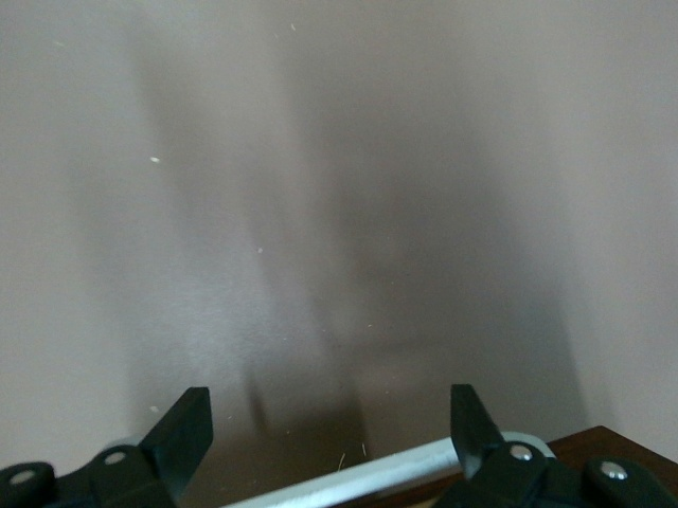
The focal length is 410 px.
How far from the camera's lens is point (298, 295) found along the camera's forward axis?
30.0 cm

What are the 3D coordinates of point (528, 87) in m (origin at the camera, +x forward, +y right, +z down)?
(0.315, 0.143, -0.132)

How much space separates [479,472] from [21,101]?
0.350 metres

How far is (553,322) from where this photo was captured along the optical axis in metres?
0.321

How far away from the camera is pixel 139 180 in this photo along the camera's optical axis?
28.8 cm

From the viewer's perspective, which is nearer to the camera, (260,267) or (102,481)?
(102,481)

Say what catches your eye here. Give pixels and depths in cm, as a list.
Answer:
- bar [367,477]: 18.3 cm

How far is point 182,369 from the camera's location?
0.956 ft

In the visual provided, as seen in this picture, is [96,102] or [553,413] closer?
[96,102]

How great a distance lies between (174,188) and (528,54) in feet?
0.936

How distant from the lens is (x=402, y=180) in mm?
307

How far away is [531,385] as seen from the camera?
1.041 ft

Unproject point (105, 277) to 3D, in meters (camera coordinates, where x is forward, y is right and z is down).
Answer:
(0.286, -0.166, 0.013)

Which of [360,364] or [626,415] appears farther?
[626,415]

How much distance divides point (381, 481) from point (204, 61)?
289 mm

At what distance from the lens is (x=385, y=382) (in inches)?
12.06

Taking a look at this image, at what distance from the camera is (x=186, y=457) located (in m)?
0.130

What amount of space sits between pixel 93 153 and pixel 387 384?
26.7 centimetres
